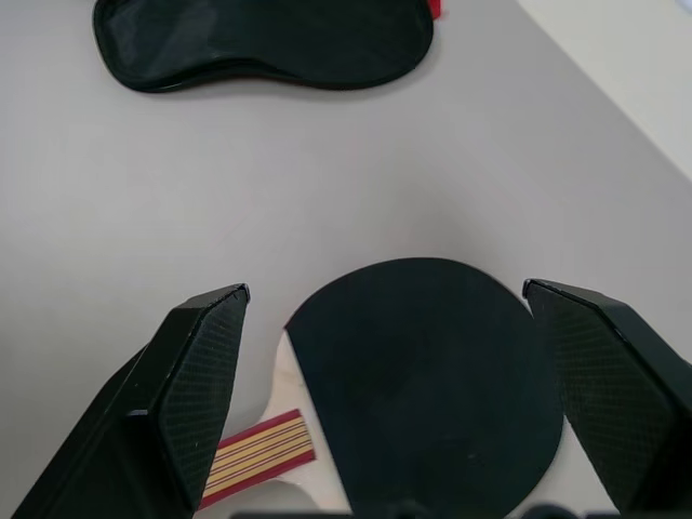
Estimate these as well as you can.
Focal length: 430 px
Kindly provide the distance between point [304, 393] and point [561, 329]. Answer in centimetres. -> Around 15.5 cm
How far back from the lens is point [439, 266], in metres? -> Around 0.270 m
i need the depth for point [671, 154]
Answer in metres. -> Around 0.359 m
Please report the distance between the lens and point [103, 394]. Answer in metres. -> Around 0.064 m
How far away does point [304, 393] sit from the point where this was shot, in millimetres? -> Around 221 mm
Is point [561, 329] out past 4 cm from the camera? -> Yes
